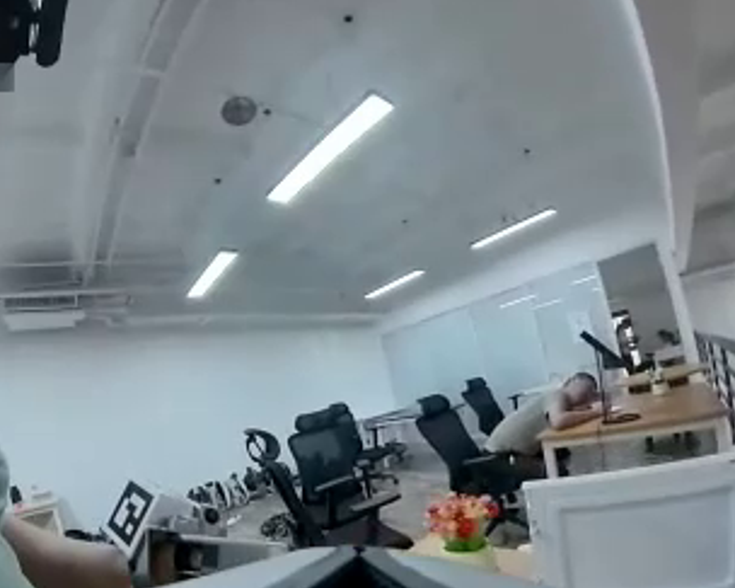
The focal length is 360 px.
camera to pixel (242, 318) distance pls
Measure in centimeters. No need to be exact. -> 558 cm.
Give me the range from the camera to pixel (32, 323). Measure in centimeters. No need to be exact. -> 369 cm.
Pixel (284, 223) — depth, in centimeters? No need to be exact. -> 493 cm.
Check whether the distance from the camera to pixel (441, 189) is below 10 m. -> Yes.
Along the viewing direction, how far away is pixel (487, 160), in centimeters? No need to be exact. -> 455 cm.
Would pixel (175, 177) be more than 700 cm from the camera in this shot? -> No.
